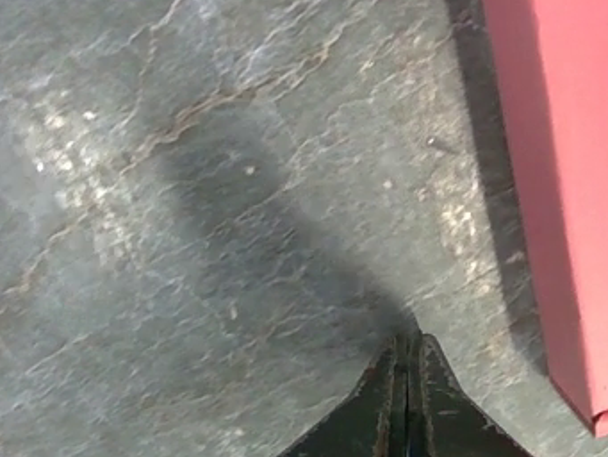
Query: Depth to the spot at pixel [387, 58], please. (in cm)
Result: 13.3 cm
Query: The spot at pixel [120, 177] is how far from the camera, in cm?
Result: 13.4 cm
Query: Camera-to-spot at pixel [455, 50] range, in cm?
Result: 13.4 cm
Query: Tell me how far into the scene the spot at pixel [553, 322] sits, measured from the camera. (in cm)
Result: 13.9 cm
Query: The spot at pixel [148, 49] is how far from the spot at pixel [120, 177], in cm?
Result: 2.4 cm
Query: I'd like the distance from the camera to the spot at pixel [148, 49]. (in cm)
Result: 12.9 cm
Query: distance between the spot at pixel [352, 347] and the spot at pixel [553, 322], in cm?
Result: 4.3 cm
